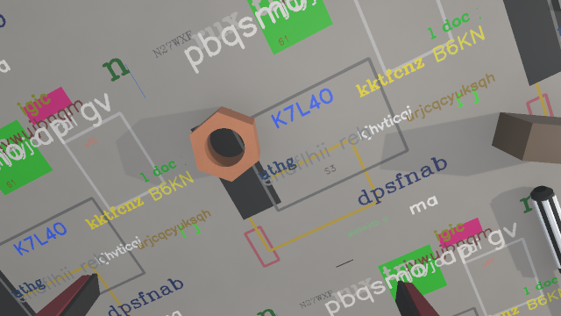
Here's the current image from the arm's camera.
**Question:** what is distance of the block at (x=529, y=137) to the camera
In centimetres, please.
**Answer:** 22.3 centimetres

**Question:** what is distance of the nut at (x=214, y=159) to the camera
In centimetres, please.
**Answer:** 24.6 centimetres

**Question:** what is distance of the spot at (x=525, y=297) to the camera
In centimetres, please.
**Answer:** 29.5 centimetres

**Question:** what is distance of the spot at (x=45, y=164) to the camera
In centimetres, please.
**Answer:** 26.1 centimetres

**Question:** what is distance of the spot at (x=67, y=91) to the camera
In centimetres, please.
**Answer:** 24.7 centimetres

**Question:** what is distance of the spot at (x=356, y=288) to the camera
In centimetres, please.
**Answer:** 29.1 centimetres

